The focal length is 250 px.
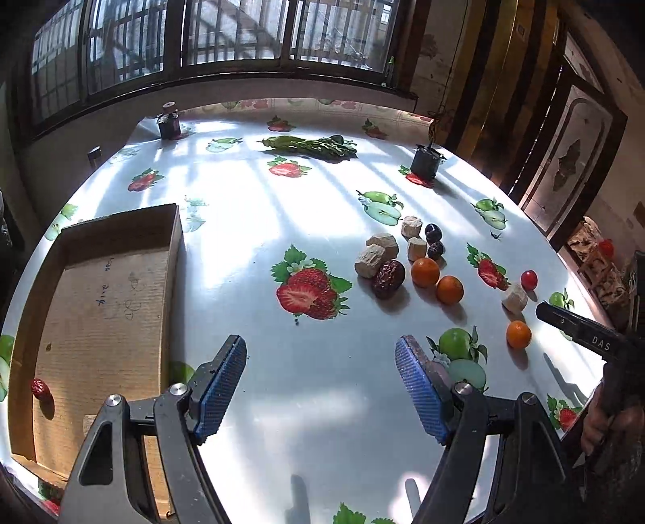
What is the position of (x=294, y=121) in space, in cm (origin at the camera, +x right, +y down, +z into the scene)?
(-7.2, -40.9, 58.2)

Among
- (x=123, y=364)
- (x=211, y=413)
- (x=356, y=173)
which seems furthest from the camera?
(x=356, y=173)

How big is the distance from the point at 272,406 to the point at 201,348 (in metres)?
0.076

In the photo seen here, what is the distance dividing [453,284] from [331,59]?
1401mm

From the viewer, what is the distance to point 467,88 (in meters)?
0.959

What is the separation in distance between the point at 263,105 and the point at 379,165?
0.376m

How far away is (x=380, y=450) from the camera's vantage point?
147 millimetres

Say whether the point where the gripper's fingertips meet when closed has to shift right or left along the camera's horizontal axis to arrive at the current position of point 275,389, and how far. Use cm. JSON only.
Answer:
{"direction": "left", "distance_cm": 3.4}

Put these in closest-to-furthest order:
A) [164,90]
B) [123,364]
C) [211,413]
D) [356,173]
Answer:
[211,413], [123,364], [356,173], [164,90]

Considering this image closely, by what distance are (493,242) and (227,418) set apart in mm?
450

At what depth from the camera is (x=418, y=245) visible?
0.274 metres

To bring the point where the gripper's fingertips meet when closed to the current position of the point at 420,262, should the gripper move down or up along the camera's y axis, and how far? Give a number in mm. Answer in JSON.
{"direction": "up", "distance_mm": 45}

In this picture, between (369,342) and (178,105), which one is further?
(178,105)

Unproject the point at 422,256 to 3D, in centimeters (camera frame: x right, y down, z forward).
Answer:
(12.1, -1.9, 28.0)

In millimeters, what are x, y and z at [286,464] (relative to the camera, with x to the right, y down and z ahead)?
(-25, 135, 134)

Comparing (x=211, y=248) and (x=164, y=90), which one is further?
(x=164, y=90)

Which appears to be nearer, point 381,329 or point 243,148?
point 381,329

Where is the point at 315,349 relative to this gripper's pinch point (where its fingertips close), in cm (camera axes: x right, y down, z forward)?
(-0.5, 3.0, 6.9)

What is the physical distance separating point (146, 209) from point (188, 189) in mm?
112

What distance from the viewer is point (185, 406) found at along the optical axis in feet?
0.210

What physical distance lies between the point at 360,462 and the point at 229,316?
0.534 feet

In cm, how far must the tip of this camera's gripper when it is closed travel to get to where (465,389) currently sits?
8.0

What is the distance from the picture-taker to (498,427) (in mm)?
55

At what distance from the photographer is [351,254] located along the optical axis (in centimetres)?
28.0

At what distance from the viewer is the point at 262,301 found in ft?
0.731

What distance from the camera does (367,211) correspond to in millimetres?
343

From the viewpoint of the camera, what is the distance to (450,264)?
0.296 metres
